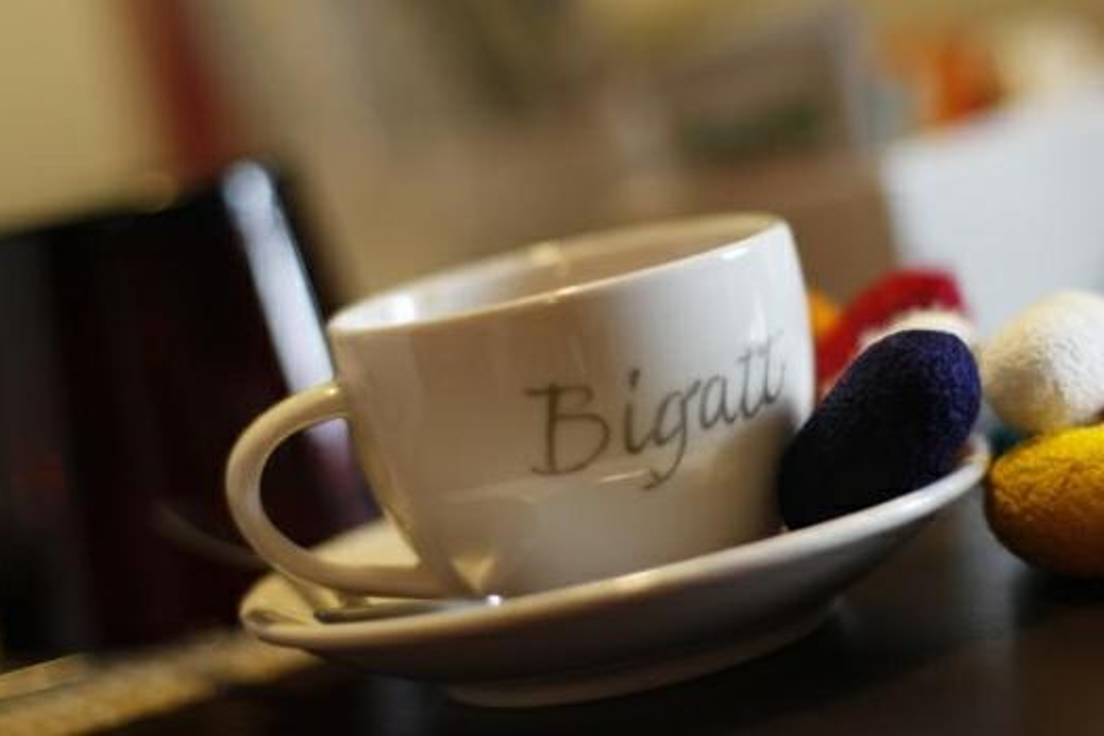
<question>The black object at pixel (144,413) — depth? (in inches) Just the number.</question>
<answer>25.8</answer>
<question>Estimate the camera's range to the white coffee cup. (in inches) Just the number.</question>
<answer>20.0</answer>
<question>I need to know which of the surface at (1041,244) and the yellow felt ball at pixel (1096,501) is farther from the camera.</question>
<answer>surface at (1041,244)</answer>
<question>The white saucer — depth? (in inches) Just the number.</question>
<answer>19.0</answer>
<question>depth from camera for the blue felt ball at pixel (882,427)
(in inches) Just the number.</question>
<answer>20.0</answer>
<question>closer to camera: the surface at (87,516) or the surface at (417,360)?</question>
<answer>surface at (417,360)</answer>
